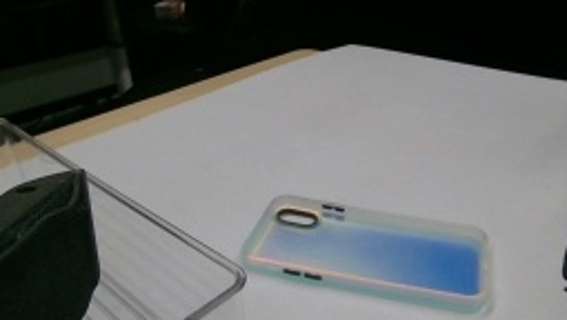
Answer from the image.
The bin @ [196, 254] is at a depth of 21 cm.
The case @ [367, 258] is at a depth of 30 cm.
The surface at [481, 192] is at a depth of 37 cm.
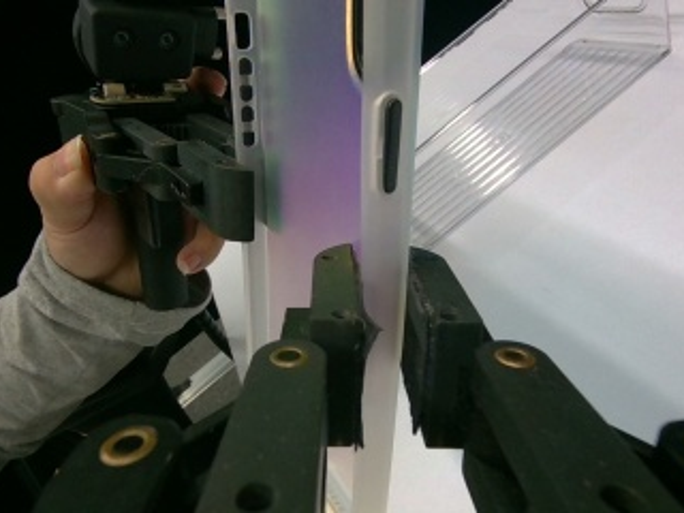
The surface at [597, 71] is at a depth of 37 cm.
The case @ [313, 161] is at a depth of 13 cm.
The surface at [454, 293] is at a depth of 9 cm.
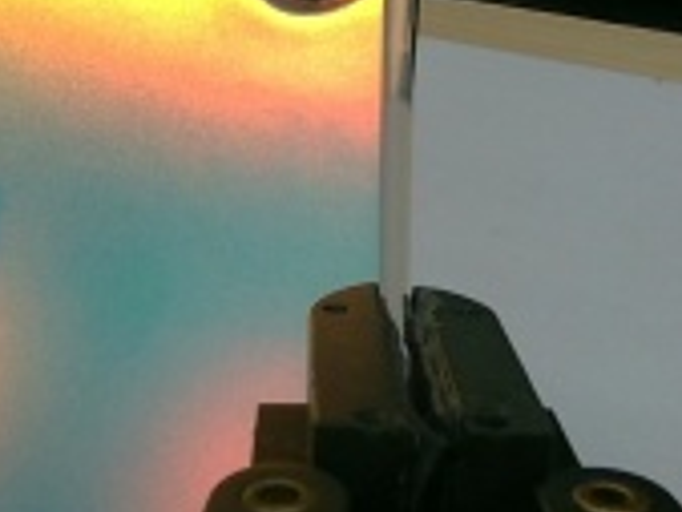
The case @ [135, 227] is at a depth of 17 cm.
The surface at [22, 199] is at a depth of 17 cm.
The surface at [187, 183] is at a depth of 17 cm.
